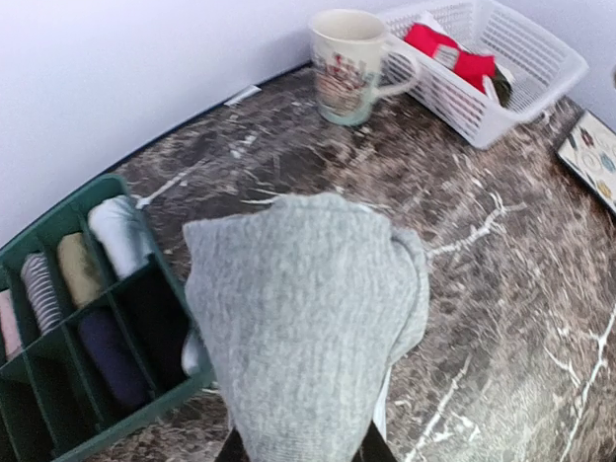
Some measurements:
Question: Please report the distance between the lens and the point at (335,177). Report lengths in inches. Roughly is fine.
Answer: It's 16 inches away.

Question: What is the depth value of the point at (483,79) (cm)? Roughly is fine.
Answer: 47 centimeters or so.

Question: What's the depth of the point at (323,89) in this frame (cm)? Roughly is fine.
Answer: It's about 41 centimeters away.

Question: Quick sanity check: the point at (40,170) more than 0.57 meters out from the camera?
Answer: nope

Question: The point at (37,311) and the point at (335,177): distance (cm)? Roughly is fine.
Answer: Approximately 38 centimeters.

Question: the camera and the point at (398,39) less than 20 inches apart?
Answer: yep

